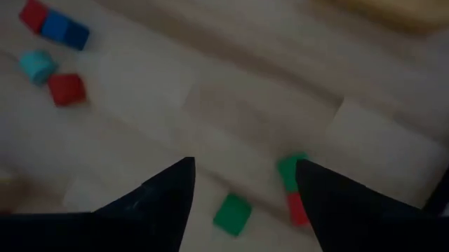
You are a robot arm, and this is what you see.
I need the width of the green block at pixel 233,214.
2.9 cm

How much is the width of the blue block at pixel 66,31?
2.8 cm

